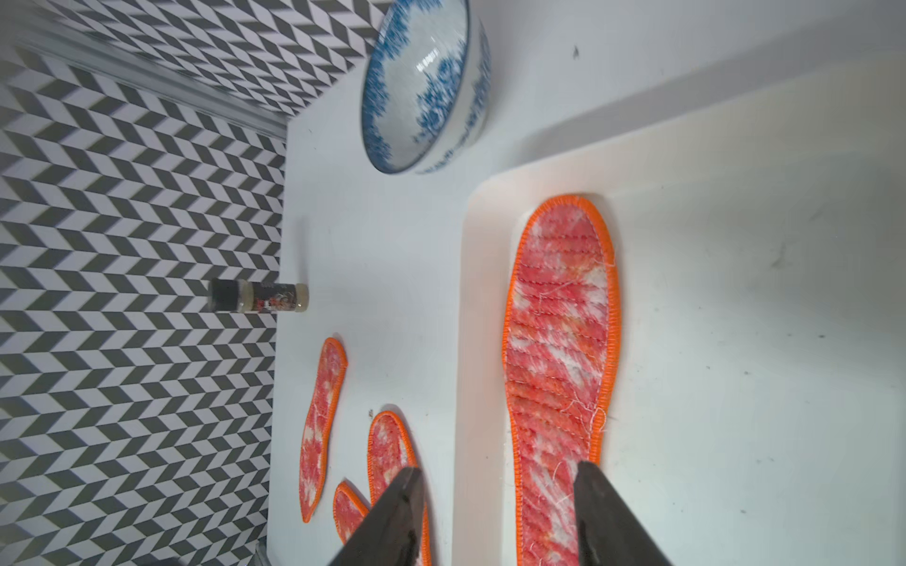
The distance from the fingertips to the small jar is 41.4 centimetres.
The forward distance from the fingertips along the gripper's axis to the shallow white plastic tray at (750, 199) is 7.3 centimetres.
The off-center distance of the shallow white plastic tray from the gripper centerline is 11.3 centimetres to the right.
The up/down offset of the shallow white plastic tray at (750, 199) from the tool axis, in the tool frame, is 6.3 centimetres up.
